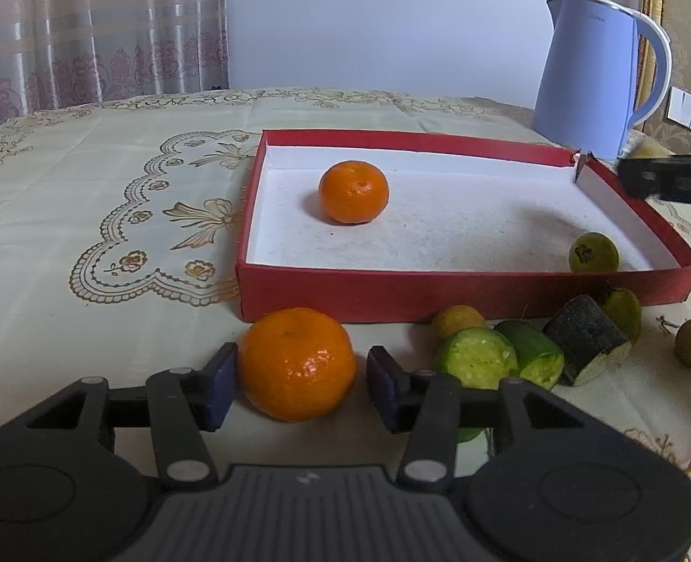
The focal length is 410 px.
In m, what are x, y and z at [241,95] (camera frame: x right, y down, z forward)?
(-0.151, -0.274, 0.541)

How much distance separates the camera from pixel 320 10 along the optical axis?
1019 millimetres

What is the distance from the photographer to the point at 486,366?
5.48 inches

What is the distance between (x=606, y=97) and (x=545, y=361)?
50.1cm

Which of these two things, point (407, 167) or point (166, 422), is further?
point (407, 167)

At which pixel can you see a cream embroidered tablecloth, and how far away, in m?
[48,216], 0.249 m

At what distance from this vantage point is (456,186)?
1.073ft

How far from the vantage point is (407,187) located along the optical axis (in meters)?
0.317

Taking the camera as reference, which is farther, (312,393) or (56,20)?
(56,20)

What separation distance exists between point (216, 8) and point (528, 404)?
4.610ft

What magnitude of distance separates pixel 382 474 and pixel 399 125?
1.522ft

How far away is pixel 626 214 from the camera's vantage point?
29.8cm

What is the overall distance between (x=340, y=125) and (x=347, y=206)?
0.806 feet

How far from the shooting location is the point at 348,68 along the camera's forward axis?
1.115 meters

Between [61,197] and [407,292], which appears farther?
[61,197]

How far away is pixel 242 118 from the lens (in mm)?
448

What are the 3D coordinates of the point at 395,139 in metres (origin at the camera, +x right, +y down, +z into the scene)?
(0.044, -0.120, 0.330)

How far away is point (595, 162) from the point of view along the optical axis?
339 millimetres
